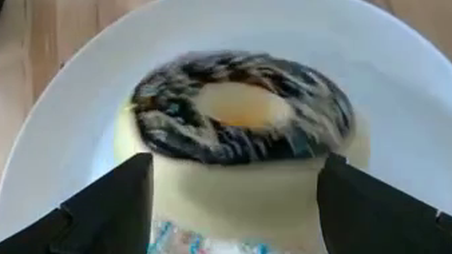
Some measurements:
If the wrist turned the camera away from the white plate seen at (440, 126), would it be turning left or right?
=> Left.
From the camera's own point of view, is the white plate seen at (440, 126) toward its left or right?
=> Right.
